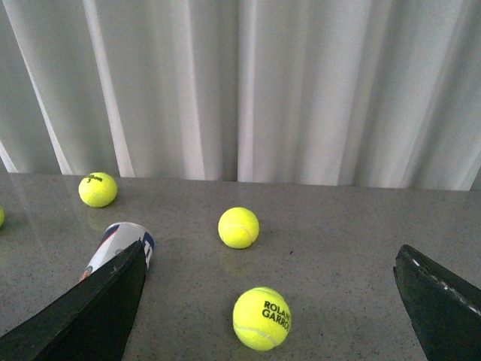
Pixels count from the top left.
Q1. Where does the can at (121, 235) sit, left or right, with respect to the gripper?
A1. left

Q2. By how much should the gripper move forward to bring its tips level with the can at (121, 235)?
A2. 9.8in

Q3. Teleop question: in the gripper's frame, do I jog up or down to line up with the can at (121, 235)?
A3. down

